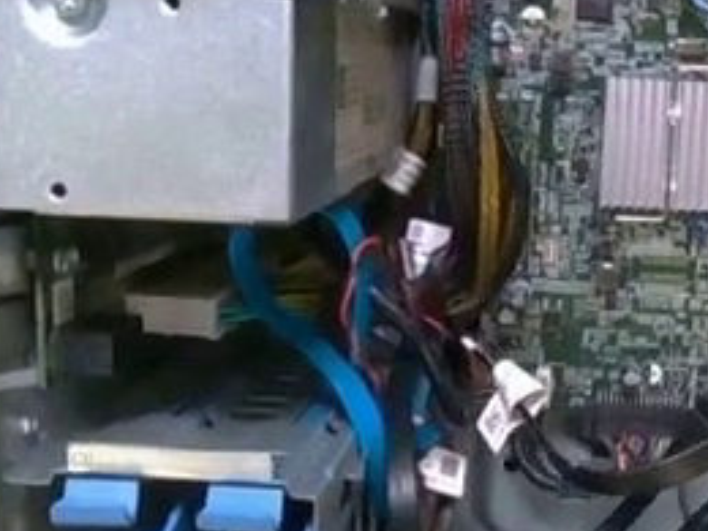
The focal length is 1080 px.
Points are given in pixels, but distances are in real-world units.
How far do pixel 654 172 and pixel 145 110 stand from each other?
17.6 centimetres

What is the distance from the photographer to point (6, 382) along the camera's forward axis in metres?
0.242

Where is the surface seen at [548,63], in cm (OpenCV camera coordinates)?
(6.1, -6.3, 33.3)

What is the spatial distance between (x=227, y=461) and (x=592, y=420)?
0.158 meters

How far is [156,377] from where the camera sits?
0.291 meters

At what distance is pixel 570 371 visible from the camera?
0.351m

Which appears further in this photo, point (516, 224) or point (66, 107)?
point (516, 224)

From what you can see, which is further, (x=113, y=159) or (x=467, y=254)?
(x=467, y=254)

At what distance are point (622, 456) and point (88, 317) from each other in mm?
179

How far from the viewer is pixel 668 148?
1.063ft

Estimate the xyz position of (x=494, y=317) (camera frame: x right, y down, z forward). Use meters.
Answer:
(0.046, 0.017, 0.350)

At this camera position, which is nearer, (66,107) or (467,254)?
(66,107)

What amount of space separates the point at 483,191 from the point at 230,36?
0.088 metres

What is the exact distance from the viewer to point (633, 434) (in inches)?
13.64

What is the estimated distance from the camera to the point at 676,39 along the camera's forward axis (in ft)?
1.066

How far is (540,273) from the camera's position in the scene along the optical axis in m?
0.347

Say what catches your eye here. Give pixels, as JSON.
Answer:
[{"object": "blue cable", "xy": [349, 393]}]

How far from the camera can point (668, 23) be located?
325 millimetres
